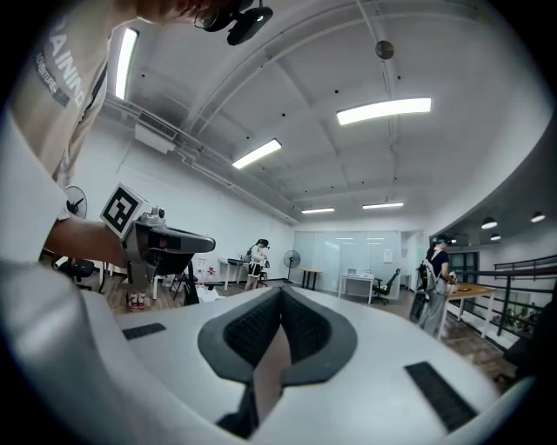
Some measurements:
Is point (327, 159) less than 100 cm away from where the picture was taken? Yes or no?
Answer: No.
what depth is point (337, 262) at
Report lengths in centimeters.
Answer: 450.8 cm.
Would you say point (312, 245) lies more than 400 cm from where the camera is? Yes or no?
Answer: Yes.
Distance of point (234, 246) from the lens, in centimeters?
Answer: 384.1 cm.
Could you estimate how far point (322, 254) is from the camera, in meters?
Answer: 4.989 m.
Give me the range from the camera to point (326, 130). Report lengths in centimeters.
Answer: 240.2 cm.
